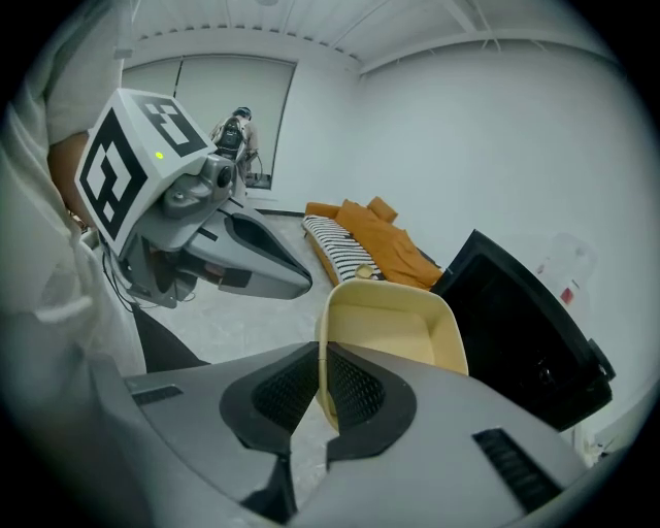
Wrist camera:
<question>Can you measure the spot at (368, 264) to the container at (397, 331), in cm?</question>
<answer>125.9 centimeters</answer>
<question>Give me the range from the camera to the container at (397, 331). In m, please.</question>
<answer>0.152 meters</answer>
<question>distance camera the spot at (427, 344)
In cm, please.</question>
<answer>15.4 centimeters</answer>
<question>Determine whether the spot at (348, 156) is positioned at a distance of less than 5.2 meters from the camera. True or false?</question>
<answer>true</answer>
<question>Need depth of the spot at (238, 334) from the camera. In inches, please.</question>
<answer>37.5 inches</answer>
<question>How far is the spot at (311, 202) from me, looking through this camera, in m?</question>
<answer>1.968 meters</answer>
